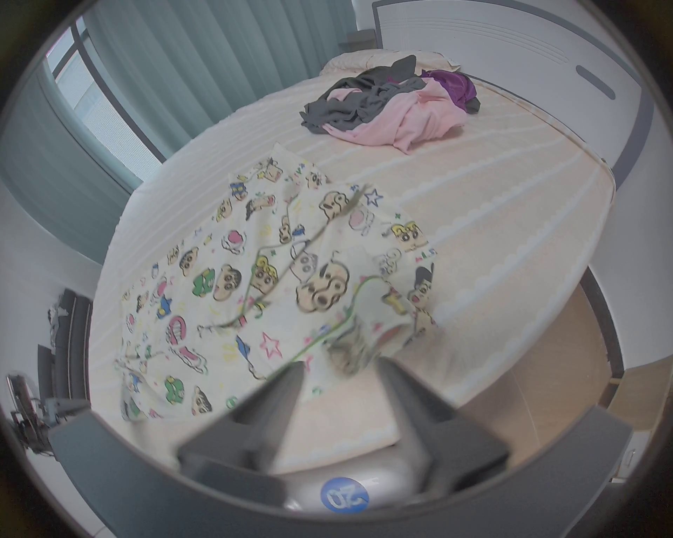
closer to camera: the point at (362, 173) or the point at (422, 285)?
a) the point at (362, 173) b) the point at (422, 285)
b)

closer to camera: the point at (367, 246) or the point at (298, 208)?
a) the point at (367, 246) b) the point at (298, 208)
a)

closer to camera: the point at (490, 261) or the point at (229, 287)?
a) the point at (229, 287) b) the point at (490, 261)
b)

What's the distance from my viewpoint to the point at (207, 357)?
a) 0.378 m b) 0.096 m c) 0.190 m
c)

